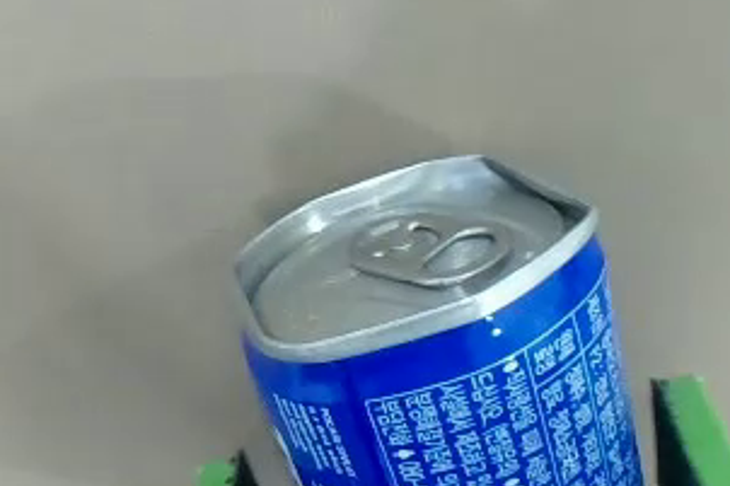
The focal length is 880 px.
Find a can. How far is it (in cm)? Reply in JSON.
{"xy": [436, 359], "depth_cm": 10.9}
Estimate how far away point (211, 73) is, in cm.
13.9
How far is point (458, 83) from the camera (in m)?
0.143
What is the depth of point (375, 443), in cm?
11.3
